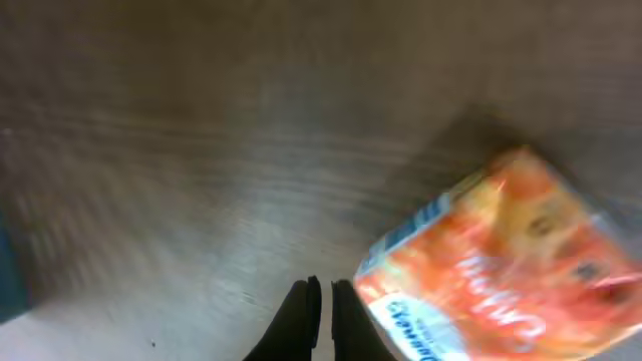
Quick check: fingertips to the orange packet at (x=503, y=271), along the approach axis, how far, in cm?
0.7
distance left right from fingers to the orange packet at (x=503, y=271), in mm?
right 57
